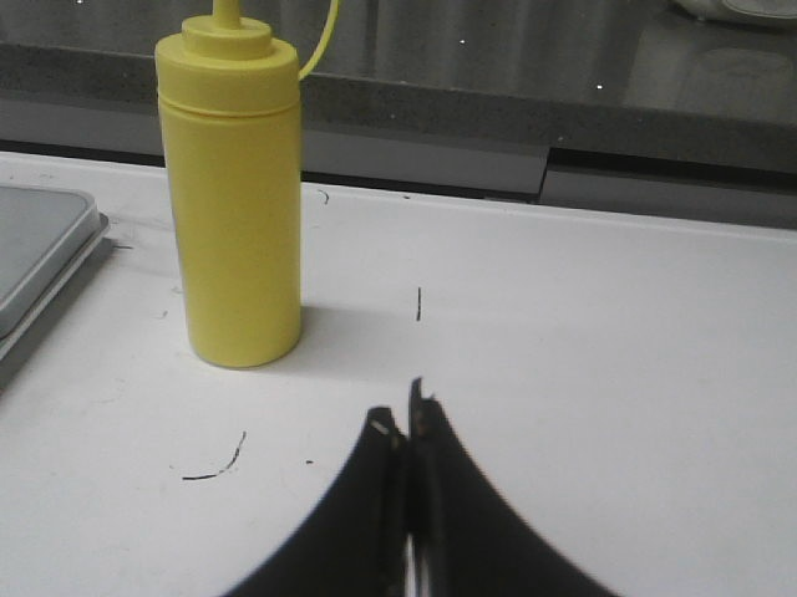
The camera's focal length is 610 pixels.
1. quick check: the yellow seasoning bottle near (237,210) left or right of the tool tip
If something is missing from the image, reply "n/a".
Left.
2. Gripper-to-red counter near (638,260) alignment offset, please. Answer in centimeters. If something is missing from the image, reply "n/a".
n/a
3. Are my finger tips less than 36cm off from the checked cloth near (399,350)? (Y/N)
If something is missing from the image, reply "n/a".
n/a
